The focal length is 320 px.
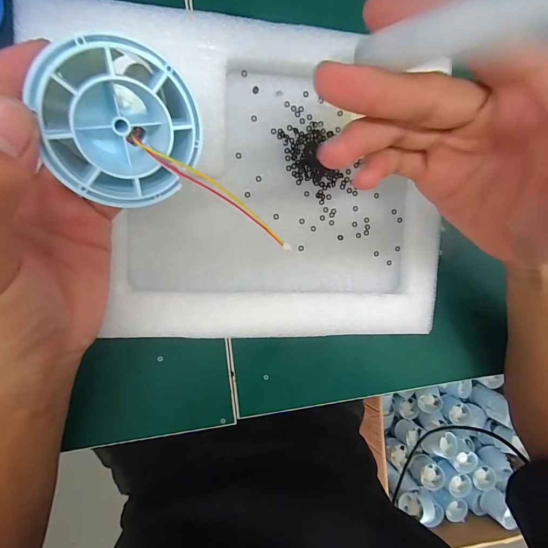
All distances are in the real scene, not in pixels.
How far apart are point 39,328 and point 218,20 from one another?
185 mm

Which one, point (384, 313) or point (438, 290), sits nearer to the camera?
point (384, 313)

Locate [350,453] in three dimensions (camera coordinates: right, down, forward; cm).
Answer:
(9.7, 22.8, 40.3)

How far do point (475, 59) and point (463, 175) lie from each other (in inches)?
2.04

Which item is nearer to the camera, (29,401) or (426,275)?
(29,401)

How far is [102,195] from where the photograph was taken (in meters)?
0.12

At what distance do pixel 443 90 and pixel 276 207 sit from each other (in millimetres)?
113

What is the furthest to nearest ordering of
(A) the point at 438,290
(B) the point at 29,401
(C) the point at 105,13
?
(A) the point at 438,290
(C) the point at 105,13
(B) the point at 29,401

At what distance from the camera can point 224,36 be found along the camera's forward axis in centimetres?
18.6

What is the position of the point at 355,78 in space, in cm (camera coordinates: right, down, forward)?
(3.1, -7.2, 12.1)

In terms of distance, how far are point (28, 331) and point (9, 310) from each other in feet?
0.04

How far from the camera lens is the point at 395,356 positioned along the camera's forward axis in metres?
0.26

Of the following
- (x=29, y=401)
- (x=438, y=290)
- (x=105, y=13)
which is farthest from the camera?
(x=438, y=290)

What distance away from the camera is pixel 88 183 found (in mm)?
118

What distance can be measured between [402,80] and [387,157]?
3.8cm

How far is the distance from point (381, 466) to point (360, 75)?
0.65 meters

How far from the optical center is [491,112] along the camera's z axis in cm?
13.3

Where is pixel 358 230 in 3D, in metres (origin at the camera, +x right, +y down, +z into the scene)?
(0.059, -0.030, 0.224)

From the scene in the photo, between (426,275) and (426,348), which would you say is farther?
(426,348)

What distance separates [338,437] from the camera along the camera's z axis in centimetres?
40.5

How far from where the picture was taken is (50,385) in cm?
15.9

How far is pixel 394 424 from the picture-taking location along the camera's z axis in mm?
759

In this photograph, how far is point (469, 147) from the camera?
148 millimetres
